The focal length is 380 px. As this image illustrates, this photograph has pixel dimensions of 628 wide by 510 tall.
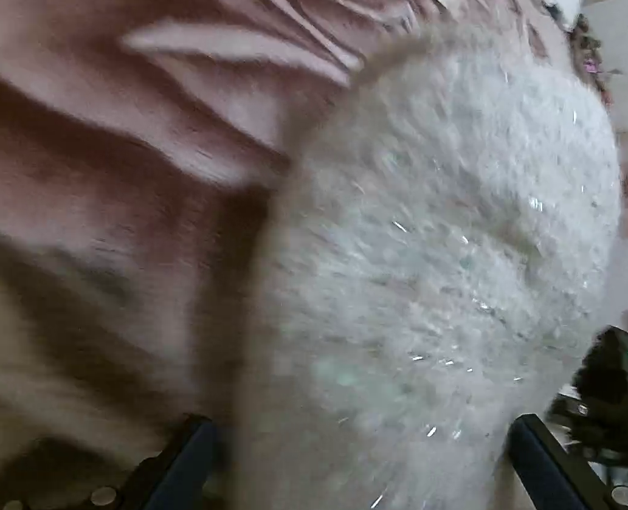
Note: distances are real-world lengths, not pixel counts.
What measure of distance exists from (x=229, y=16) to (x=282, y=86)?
42 mm

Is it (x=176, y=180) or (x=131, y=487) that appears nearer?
(x=131, y=487)

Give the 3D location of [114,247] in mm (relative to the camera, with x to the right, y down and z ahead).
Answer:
(-62, -4, 105)

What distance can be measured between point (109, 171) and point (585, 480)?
0.16 metres

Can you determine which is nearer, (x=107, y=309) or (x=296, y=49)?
(x=107, y=309)

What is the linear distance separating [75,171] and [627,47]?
197.6cm

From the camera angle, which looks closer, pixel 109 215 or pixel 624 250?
pixel 109 215

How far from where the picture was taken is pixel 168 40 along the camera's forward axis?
12.1 centimetres

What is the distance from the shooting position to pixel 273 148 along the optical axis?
0.15 m

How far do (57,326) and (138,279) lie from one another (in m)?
0.03

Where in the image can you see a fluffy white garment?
(438, 237)

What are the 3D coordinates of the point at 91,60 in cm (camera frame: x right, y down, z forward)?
(-8.0, -7.1, 10.2)

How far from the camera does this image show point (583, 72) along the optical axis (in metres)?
1.04

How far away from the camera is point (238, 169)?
0.14m

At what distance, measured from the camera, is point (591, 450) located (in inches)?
8.20

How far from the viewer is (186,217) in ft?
0.40

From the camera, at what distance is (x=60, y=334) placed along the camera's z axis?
91mm

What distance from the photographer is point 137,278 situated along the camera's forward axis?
108 millimetres
